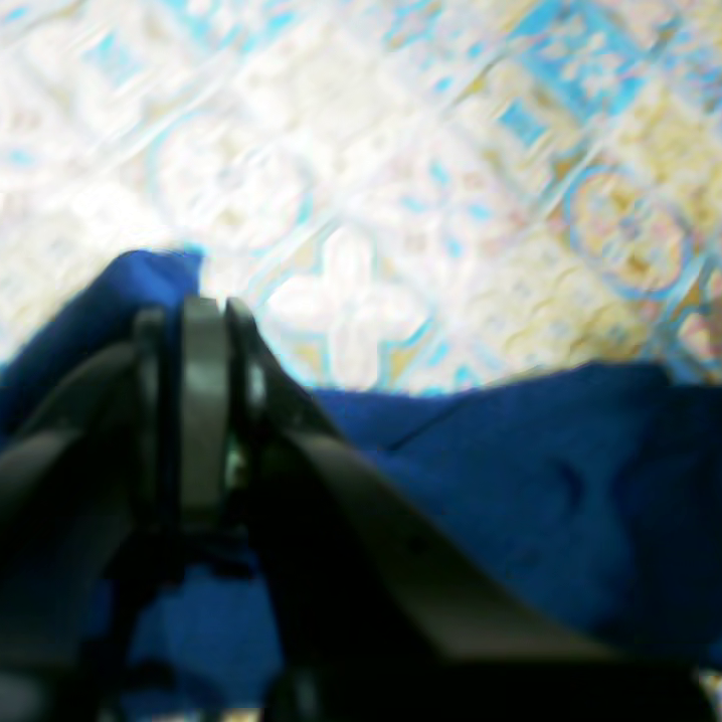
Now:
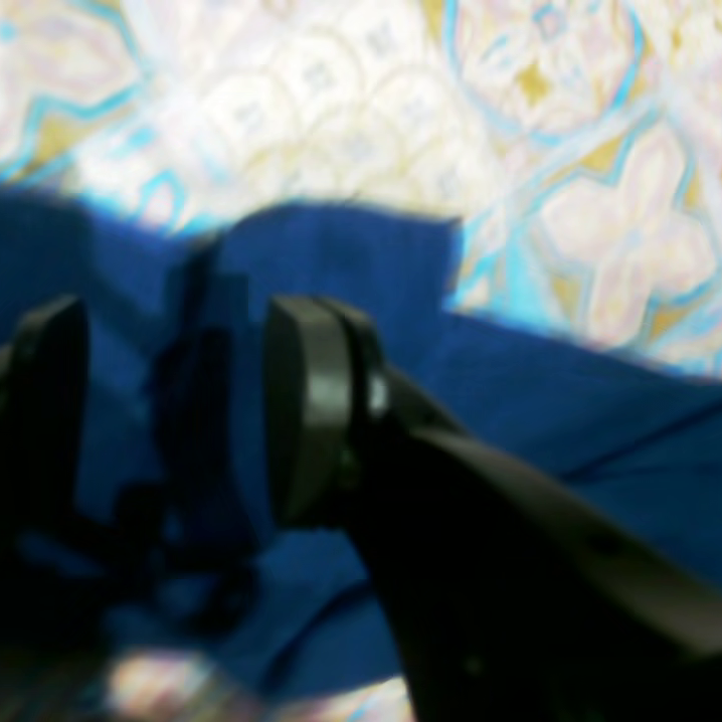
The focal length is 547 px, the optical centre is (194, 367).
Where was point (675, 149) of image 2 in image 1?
[362, 236]
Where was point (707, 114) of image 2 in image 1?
[379, 206]
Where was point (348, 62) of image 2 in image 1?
[82, 231]
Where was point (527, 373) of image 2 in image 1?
hidden
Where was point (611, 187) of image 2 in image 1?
[319, 273]
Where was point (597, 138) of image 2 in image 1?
[296, 241]
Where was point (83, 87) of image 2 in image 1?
out of view
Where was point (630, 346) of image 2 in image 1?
[375, 388]
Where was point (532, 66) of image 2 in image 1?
[229, 204]
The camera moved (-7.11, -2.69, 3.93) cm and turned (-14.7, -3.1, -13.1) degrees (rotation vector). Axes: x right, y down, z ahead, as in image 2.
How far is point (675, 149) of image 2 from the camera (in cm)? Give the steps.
Same point in image 1: (362, 236)
Lens distortion: small
With the camera's turn undone = (362, 236) rotated by (14.7, 3.1, 13.1) degrees = (458, 123)
Disparity in x = 458 - 675 = -217 px
Pixels from centre = 458 - 194 = 264 px
Depth = (focal length * move right - pixels from centre * move ahead) / disparity = (547 * (-7.11) - 264 * 3.93) / (-217) = (-3889.17 - 1037.52) / (-217) = -4926.69 / (-217) = 22.7 cm
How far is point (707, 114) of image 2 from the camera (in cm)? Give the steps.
Same point in image 1: (379, 206)
Lens distortion: too large to triangulate
Depth by eye ~ 22.1 cm
